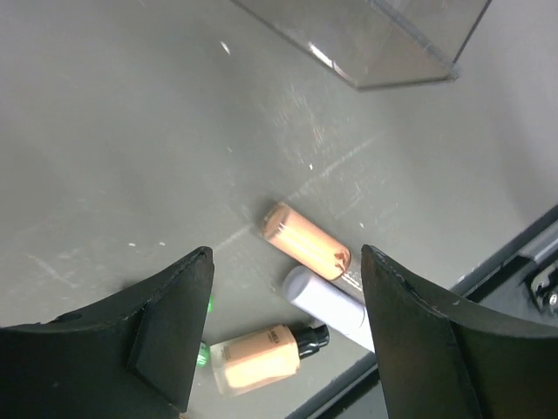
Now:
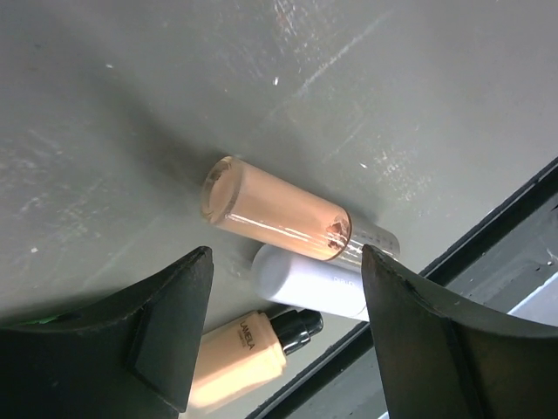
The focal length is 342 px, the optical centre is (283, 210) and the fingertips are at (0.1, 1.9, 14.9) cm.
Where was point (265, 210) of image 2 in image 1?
[298, 237]
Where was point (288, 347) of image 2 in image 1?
[303, 354]
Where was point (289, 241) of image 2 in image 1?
[310, 259]
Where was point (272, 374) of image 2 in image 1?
[289, 372]
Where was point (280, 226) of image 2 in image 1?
[305, 248]
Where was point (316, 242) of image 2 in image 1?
[326, 262]
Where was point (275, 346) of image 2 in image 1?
[293, 345]
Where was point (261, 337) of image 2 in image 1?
[284, 337]
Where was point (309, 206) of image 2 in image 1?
[324, 239]
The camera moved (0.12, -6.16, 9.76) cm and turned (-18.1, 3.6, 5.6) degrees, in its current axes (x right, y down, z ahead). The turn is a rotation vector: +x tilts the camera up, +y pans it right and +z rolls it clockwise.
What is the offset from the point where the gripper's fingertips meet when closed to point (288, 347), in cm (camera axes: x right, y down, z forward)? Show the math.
In image 1: (303, 354)
Lens distortion: small
Corrected for the turn = (303, 354) rotated by (18.1, -3.6, -5.6) degrees = (288, 237)
Shift in y = 237 - 347 = -110 px
Pixels from centre = 237 - 210 = 27 px
Depth = (focal length * move down - pixels from centre * move ahead) / shift = (342 * (-6.16) - 27 * 9.76) / (-110) = (-2106.72 - 263.52) / (-110) = -2370.24 / (-110) = 21.5 cm
Right of the camera = (x - centre x) * depth / focal length = (288 - 283) * 21.5 / 342 = 0.3 cm
Down from the camera = (y - centre y) * depth / focal length = (347 - 210) * 21.5 / 342 = 8.6 cm
From the fingertips = (right, down, depth) - fingertips = (0.3, 8.6, 21.5) - (0.1, 1.9, 14.9) = (0.2, 6.7, 6.6) cm
Would the fingertips close on that exact spot? no
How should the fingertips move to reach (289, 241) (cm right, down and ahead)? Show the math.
In image 1: (310, 259)
Lens distortion: small
Corrected for the turn = (310, 259) rotated by (18.1, -3.6, -5.6) degrees = (288, 148)
Shift in y = 148 - 241 = -93 px
Pixels from centre = 148 - 210 = -62 px
Depth = (focal length * move down - pixels from centre * move ahead) / shift = (342 * (-6.16) - (-62) * 9.76) / (-93) = (-2106.72 - (-605.12)) / (-93) = -1501.6 / (-93) = 16.1 cm
Right of the camera = (x - centre x) * depth / focal length = (289 - 283) * 16.1 / 342 = 0.3 cm
Down from the camera = (y - centre y) * depth / focal length = (241 - 210) * 16.1 / 342 = 1.5 cm
From the fingertips = (right, down, depth) - fingertips = (0.3, 1.5, 16.1) - (0.1, 1.9, 14.9) = (0.2, -0.4, 1.2) cm
Would the fingertips close on that exact spot? maybe
